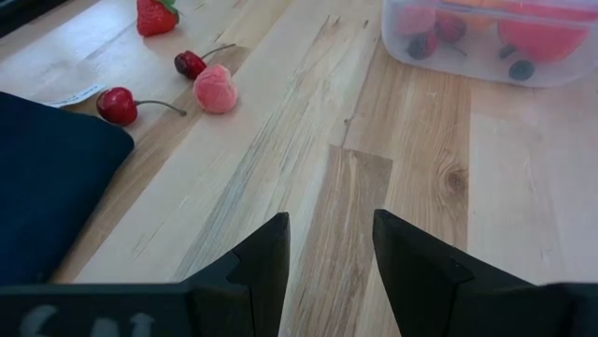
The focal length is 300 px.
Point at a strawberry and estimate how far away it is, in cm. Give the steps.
Position in the image: (157, 15)
Opposite edges: (136, 18), (178, 18)
Size in the image = 178 - 136 = 42 px
True size ≈ 3.5 cm
Distance = focal length · true size / size in the image = 300 · 3.5 / 42 = 25.0 cm
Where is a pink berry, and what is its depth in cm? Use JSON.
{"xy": [215, 89], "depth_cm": 19.6}
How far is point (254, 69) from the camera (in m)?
0.24
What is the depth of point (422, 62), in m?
0.23
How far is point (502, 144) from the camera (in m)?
0.19
